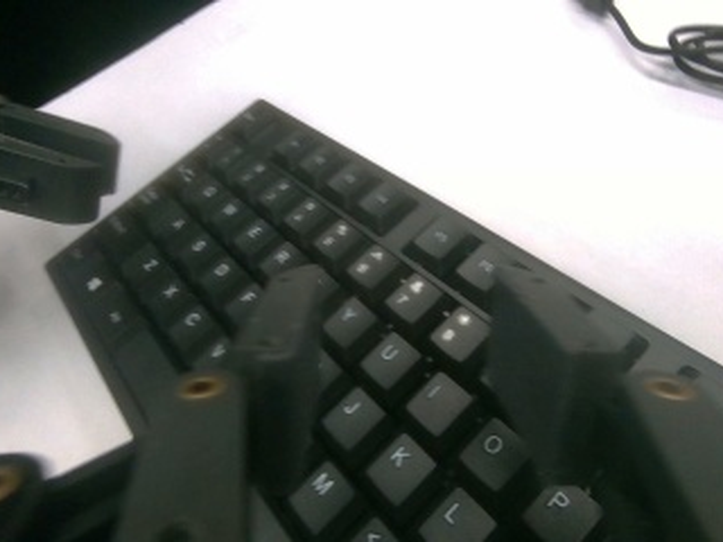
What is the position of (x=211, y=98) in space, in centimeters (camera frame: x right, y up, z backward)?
(-9.0, 10.3, -29.3)

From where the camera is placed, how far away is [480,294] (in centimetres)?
14.6

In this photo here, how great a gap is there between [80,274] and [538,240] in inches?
7.17

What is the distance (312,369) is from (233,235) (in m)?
0.119

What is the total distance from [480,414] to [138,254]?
146mm

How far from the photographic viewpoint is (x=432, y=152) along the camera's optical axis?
0.219 meters

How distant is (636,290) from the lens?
0.158 m

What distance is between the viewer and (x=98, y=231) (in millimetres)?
215

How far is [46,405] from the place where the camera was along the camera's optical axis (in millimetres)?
189

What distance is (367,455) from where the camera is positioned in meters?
0.128

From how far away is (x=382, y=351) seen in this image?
0.469 ft

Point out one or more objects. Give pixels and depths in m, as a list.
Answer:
- keyboard (258, 179): 0.204 m

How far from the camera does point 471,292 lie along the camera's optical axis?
5.86 inches

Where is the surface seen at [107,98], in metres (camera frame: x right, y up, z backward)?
(-0.168, 0.115, -0.324)

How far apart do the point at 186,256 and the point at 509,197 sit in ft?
0.420

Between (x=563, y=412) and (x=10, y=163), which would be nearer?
(x=563, y=412)

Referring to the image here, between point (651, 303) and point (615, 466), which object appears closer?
point (615, 466)

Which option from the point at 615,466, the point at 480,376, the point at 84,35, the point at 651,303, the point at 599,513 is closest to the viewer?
the point at 615,466
